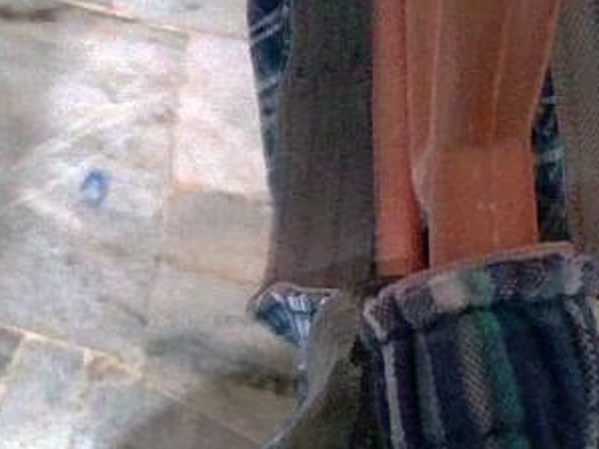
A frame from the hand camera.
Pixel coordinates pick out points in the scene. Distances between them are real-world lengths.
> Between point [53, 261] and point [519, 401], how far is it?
28.0in
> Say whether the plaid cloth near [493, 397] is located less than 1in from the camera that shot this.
no
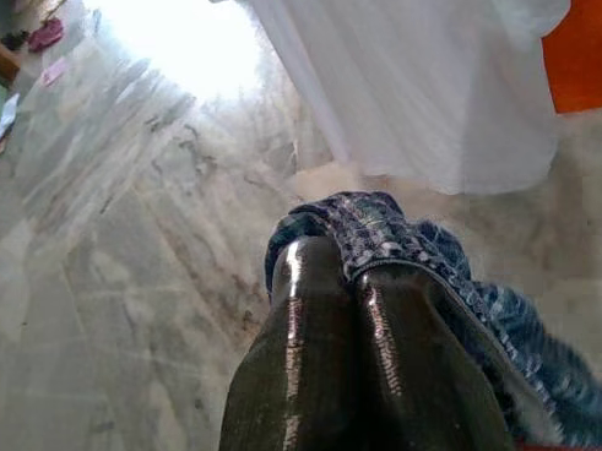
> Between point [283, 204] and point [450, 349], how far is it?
40.7in
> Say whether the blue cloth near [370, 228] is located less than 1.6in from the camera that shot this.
no
